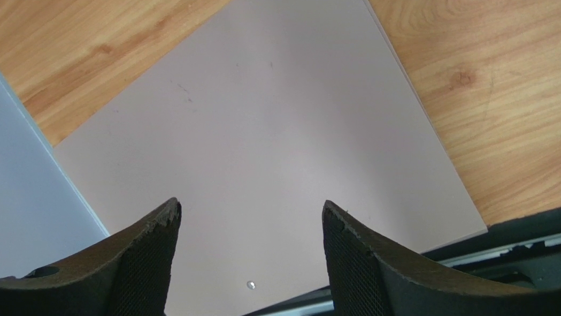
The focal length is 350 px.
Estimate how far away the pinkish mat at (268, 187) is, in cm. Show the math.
Actual span: about 24.1 cm
Edges: (189, 37), (320, 286)
Span in pixels = sqrt((320 - 189)^2 + (286 - 37)^2) = 281 px
Depth = focal length * actual span / span in pixels = 350 * 24.1 / 281 = 30.0 cm
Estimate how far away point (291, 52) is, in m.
0.252
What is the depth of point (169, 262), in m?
0.128
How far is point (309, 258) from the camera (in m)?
0.309
